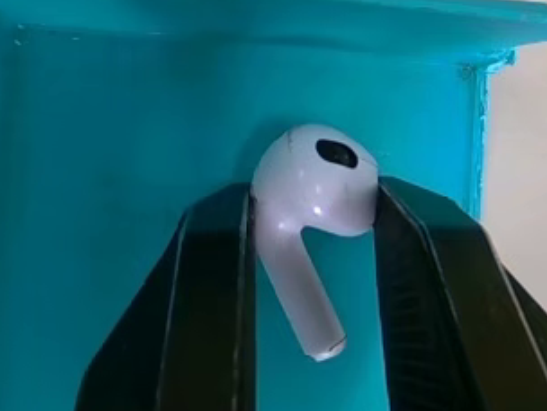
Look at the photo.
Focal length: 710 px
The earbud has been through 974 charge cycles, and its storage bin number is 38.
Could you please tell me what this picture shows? A wireless earbud sits between two dark gripper fingers, above a painted surface with raised edges.
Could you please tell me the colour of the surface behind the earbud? Teal blue
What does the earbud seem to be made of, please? Glossy plastic
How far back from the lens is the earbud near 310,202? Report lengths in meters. 0.092 meters
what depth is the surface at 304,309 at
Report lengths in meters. 0.097 meters
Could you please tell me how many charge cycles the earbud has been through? The earbud has been through 974 charge cycles.
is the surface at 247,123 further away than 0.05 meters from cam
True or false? True
